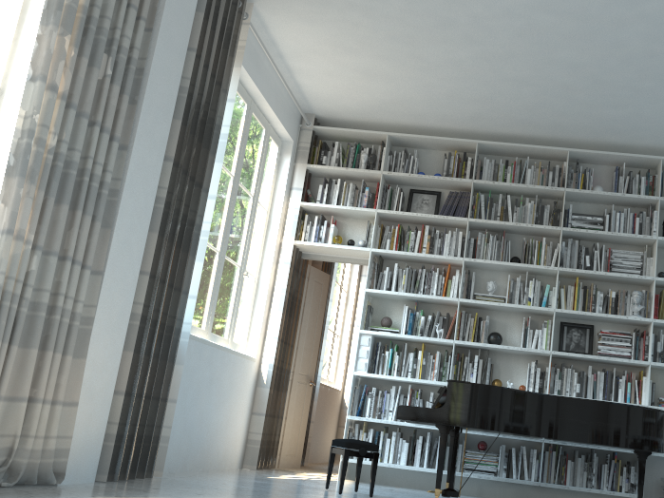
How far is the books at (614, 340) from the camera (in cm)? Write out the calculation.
Opposite edges: (598, 339), (631, 342)
Real span: about 28.7 cm
Span in the image = sqrt((631 - 598)^2 + (342 - 339)^2) = 33 px
Focal length: about 840 px
Distance = focal length * real span / span in the image = 840 * 28.7 / 33 = 730.5 cm
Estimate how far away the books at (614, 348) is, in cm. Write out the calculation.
Opposite edges: (597, 348), (630, 347)
Real span: about 29.6 cm
Span in the image = sqrt((630 - 597)^2 + (348 - 347)^2) = 33 px
Distance = focal length * real span / span in the image = 840 * 29.6 / 33 = 753.5 cm
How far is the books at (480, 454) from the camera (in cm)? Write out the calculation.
Opposite edges: (464, 453), (498, 455)
Real span: about 29.1 cm
Span in the image = sqrt((498 - 464)^2 + (455 - 453)^2) = 34 px
Distance = focal length * real span / span in the image = 840 * 29.1 / 34 = 718.9 cm
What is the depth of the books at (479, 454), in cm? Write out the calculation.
Opposite edges: (464, 453), (497, 455)
Real span: about 28.4 cm
Span in the image = sqrt((497 - 464)^2 + (455 - 453)^2) = 33 px
Distance = focal length * real span / span in the image = 840 * 28.4 / 33 = 722.9 cm
